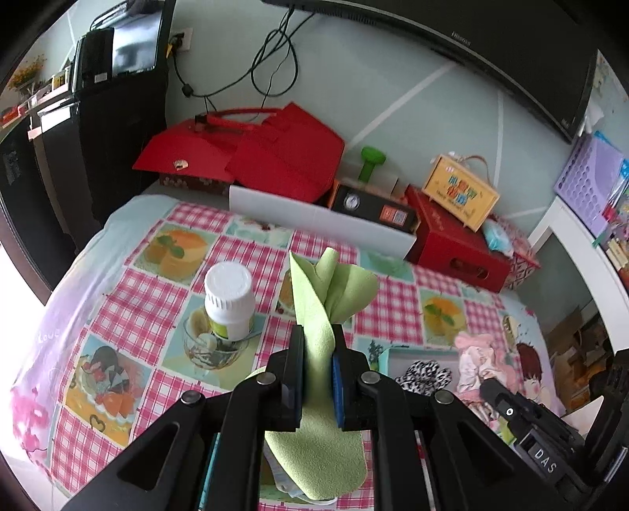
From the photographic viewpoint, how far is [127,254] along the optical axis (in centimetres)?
31.9

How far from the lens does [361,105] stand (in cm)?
55.3

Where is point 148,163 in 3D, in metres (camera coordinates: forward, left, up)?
(0.453, 0.409, 0.266)

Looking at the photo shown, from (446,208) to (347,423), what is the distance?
0.716 m

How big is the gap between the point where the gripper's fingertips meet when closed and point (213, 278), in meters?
0.142

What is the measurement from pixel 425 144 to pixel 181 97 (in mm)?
788

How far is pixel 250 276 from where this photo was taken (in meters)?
0.240

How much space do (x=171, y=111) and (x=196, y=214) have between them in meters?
0.525

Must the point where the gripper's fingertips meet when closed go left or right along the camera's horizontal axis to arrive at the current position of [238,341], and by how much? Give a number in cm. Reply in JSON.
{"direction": "left", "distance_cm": 9.8}

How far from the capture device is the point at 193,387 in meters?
0.237

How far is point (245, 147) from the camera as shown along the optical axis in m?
0.408

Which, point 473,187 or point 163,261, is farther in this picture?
point 473,187

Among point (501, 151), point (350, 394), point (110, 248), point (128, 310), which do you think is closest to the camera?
point (350, 394)

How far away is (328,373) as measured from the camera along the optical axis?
0.314 feet

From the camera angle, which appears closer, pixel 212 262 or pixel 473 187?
pixel 212 262

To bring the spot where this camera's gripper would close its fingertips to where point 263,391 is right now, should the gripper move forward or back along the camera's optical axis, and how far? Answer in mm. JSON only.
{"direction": "back", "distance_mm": 58}

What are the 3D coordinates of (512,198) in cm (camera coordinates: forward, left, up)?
(62.2, -72.1, 26.1)

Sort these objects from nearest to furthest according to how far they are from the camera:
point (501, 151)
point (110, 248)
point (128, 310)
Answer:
1. point (128, 310)
2. point (110, 248)
3. point (501, 151)

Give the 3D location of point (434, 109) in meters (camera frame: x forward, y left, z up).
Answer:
(0.511, -0.344, 0.458)

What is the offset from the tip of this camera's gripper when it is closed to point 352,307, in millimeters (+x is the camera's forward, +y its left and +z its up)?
(6, -23, 13)

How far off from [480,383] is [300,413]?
0.166 m

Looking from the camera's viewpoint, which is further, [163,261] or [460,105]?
[460,105]

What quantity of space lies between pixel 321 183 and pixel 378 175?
1.120 feet

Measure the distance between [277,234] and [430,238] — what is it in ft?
1.145

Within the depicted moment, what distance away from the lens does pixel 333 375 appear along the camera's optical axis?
9.0cm

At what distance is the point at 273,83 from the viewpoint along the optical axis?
528 millimetres

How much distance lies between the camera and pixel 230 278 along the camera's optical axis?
23.3 centimetres
